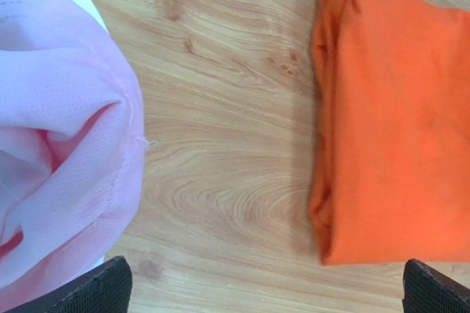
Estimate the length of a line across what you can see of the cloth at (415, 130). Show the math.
True size ≈ 21.2 cm
Endpoints: (368, 261), (459, 10)
Size in the image = sqrt((459 - 368)^2 + (261 - 10)^2) = 267 px
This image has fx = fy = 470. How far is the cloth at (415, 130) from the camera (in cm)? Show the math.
Distance from the camera = focal length * true size / size in the image = 470 * 21.2 / 267 = 37.3 cm
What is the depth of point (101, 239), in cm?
18.3
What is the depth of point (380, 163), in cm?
34.5
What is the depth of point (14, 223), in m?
0.171
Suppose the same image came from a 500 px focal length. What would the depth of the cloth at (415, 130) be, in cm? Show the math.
Distance from the camera = focal length * true size / size in the image = 500 * 21.2 / 267 = 39.7 cm
